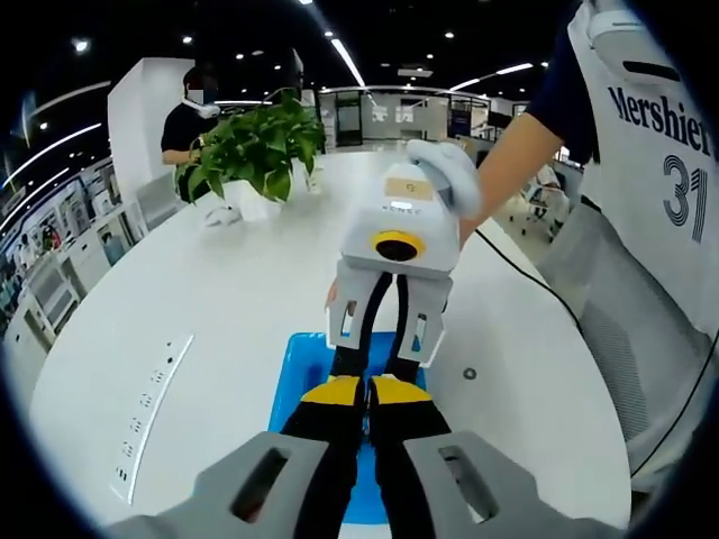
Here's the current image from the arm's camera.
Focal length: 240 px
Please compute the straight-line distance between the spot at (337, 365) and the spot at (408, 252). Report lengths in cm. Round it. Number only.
9

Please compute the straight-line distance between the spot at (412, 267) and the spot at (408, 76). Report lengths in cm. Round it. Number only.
695

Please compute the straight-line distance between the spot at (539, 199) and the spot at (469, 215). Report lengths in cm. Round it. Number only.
251

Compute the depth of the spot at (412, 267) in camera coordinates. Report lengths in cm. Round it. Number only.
15

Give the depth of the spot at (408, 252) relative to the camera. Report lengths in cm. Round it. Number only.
13

